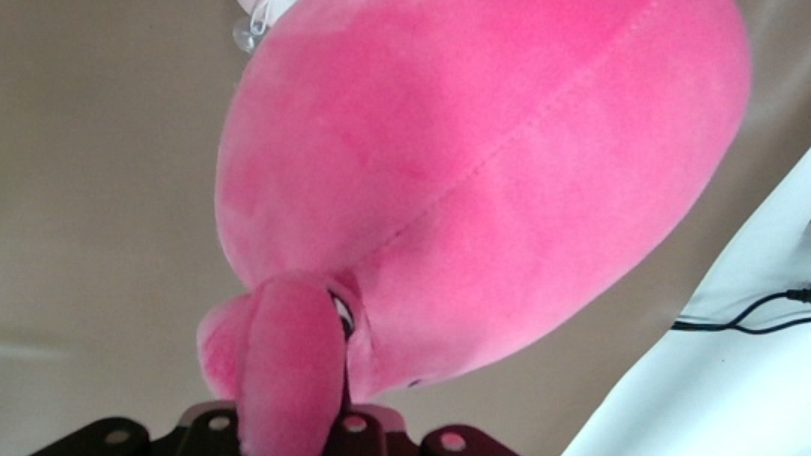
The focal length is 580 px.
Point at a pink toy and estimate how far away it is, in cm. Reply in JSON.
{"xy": [495, 105], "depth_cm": 15.4}
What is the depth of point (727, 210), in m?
0.647
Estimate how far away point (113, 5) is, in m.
0.515
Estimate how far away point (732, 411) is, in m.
0.900
